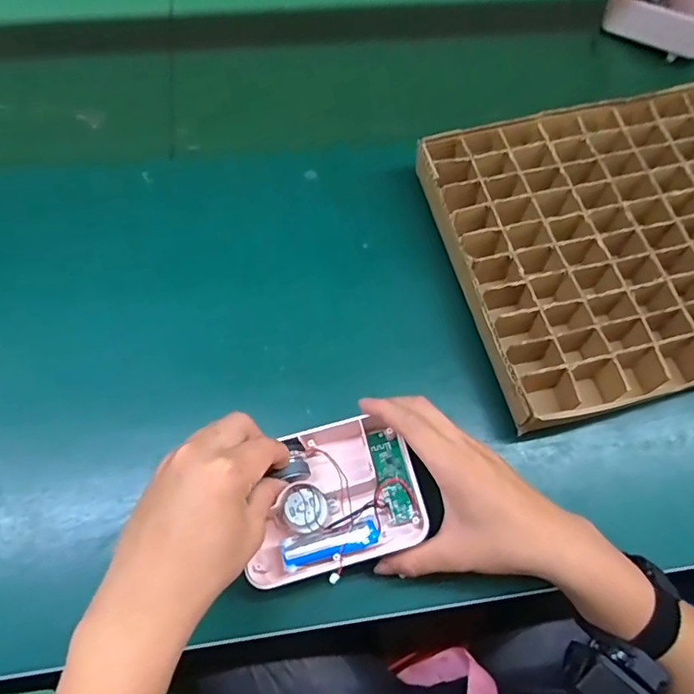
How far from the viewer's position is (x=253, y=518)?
1.026 ft

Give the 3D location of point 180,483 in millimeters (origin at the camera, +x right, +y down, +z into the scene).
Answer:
(-90, 75, 283)

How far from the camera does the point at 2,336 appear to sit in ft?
1.52

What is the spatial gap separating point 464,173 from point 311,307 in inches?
7.80

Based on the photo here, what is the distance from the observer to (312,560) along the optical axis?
13.96 inches

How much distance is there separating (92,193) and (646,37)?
644mm

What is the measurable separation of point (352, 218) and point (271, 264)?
9.5cm

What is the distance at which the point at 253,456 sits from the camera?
30.8 centimetres

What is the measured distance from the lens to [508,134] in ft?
1.65

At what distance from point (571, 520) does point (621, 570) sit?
4.5cm

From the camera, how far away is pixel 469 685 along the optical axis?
479 mm

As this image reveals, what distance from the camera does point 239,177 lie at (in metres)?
0.54

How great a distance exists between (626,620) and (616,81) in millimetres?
648

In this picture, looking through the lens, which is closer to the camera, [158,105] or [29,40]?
[158,105]

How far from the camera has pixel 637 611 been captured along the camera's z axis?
308 mm

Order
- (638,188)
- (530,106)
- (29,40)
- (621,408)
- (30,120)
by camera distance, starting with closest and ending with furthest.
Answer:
1. (621,408)
2. (638,188)
3. (30,120)
4. (530,106)
5. (29,40)

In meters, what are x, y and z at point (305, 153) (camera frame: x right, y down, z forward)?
(-0.041, -0.197, 0.531)

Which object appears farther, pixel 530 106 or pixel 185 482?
pixel 530 106

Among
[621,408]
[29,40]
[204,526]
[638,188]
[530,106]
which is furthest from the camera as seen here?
[29,40]

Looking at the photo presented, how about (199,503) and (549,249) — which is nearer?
(199,503)

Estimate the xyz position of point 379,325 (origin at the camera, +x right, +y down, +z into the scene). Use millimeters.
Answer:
(33, -21, 511)

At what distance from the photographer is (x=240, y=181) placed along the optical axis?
537 millimetres

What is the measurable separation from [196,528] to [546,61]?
71.2cm
